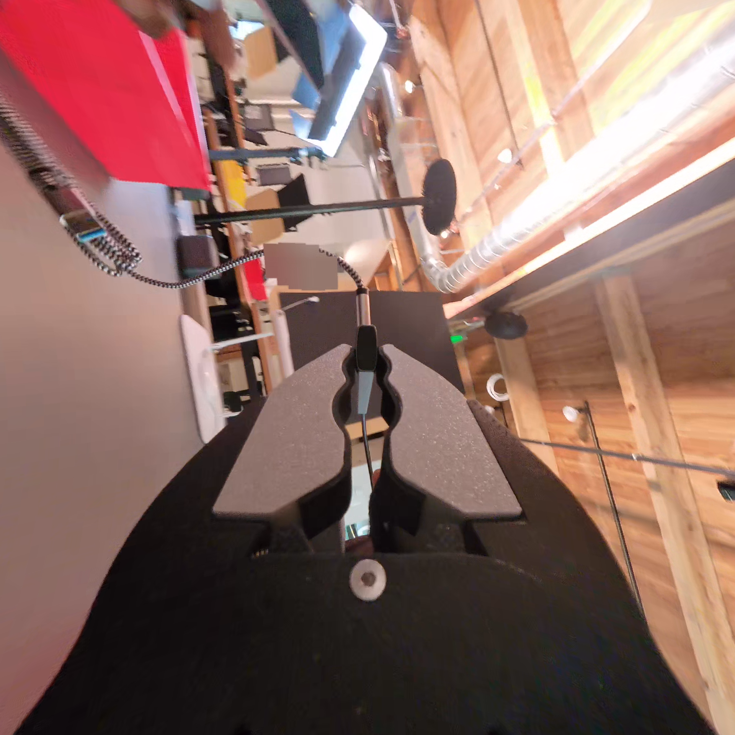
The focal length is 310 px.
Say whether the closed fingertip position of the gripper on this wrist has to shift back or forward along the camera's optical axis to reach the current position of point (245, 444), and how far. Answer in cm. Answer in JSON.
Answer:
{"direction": "back", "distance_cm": 6.6}

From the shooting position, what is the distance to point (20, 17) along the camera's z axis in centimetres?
20.2

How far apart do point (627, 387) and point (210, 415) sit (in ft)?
9.047

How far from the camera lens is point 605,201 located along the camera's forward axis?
2.326m

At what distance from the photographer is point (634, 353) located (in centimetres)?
225.2

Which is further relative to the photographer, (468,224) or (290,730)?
(468,224)

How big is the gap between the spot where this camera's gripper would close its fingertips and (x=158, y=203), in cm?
56.8

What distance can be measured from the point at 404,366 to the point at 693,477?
321.5cm

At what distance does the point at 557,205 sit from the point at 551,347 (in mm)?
1604

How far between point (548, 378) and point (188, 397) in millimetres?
3567

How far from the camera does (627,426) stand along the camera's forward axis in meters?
2.576

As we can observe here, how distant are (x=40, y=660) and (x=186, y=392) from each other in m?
0.348

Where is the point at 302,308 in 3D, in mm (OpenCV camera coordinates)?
(-130, -119, 622)

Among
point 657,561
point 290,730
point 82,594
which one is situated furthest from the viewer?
point 657,561

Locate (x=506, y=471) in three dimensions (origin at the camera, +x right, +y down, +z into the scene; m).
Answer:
(0.033, 0.025, 0.073)

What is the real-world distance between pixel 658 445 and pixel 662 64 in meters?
2.477

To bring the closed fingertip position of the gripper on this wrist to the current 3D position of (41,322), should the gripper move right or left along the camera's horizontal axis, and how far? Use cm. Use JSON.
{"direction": "left", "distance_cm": 22.4}

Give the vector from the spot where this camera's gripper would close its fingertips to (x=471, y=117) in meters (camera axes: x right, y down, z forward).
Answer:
(1.210, -2.903, 3.444)

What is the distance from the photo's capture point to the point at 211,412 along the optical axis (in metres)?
0.570

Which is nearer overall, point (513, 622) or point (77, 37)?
point (513, 622)

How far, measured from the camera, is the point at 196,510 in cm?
6.4

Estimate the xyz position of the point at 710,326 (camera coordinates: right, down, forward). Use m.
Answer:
(2.176, -0.261, 1.955)

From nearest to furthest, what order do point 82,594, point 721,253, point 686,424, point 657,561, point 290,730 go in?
point 290,730 → point 82,594 → point 721,253 → point 686,424 → point 657,561

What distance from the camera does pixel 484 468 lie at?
0.074m

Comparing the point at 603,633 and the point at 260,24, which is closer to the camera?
the point at 603,633

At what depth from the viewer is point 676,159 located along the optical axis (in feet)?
6.402

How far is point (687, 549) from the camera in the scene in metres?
2.160
